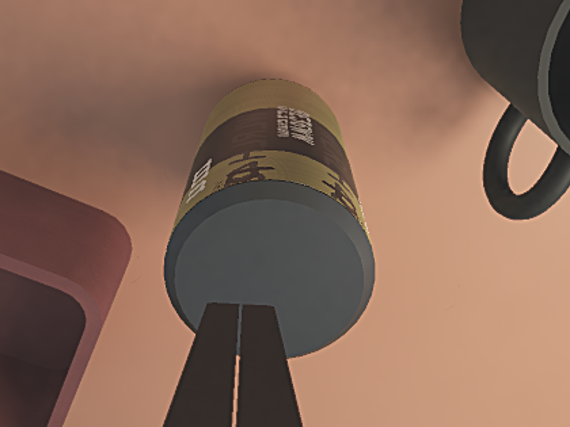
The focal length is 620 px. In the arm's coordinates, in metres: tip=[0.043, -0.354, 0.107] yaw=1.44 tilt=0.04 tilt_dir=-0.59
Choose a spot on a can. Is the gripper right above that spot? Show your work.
Can: pixel (273, 218)
Going straight down, the gripper lands at: (248, 219)
Offset right in the picture ~ 0.007 m
Offset up in the picture ~ 0.001 m
Picture right, in the arm's axes = (cos(yaw), sin(yaw)) = (cos(1.44), sin(1.44)) = (0.130, 0.991)
Picture up, in the arm's axes = (-sin(yaw), cos(yaw)) = (-0.991, 0.130)
Move = offset right * picture right + offset up * picture up = 0.007 * (0.130, 0.991) + 0.001 * (-0.991, 0.130) = (0.000, 0.007) m
Target = tip + move = (0.043, -0.354) + (0.000, 0.007) = (0.043, -0.347) m
Distance to move = sqrt(0.000**2 + 0.007**2) = 0.007 m
Lined up (within 0.02 m)? 0.007 < 0.02, so yes
